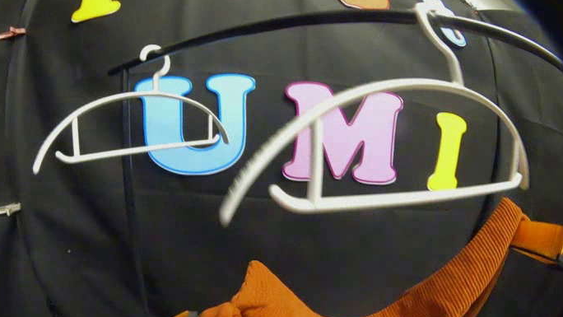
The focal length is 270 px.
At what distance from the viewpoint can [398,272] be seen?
0.775m

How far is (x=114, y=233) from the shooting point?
2.229ft

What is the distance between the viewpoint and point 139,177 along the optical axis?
0.640m

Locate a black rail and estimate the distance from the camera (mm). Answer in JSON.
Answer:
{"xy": [306, 20], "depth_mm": 247}

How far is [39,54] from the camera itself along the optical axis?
0.547 meters

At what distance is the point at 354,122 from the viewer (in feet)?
2.393

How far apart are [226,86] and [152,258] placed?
61.4cm

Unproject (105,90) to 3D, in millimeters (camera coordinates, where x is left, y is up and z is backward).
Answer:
(498, 256, -635)

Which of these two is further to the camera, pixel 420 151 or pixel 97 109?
pixel 420 151

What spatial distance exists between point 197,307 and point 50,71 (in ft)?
3.435

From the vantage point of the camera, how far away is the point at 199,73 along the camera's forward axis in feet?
2.242

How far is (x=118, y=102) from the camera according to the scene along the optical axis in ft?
2.120

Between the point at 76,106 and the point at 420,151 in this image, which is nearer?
the point at 76,106

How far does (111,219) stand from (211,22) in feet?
2.510

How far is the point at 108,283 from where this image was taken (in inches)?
27.23

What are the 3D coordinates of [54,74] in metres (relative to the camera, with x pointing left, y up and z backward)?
(0.687, 0.355, -0.578)

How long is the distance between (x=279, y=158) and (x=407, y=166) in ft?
1.353
